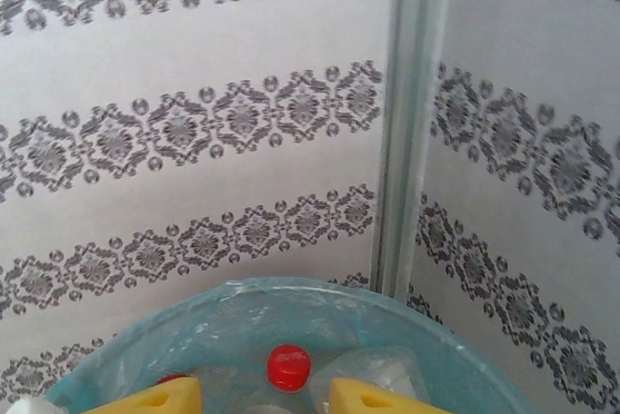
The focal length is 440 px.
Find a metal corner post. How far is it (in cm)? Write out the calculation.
Pixel: (410, 132)
Endpoints: (383, 129), (428, 133)
Span in the image = √((428 − 383)² + (133 − 129)²) = 45 px
Actual span ≈ 4.5 cm
Depth = focal length × actual span / span in the image = 440 × 4.5 / 45 = 44.0 cm
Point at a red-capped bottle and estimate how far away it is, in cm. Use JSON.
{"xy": [287, 367], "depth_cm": 30.0}
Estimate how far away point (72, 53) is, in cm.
34.7
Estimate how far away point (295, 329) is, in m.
0.31
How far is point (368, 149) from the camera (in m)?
0.47
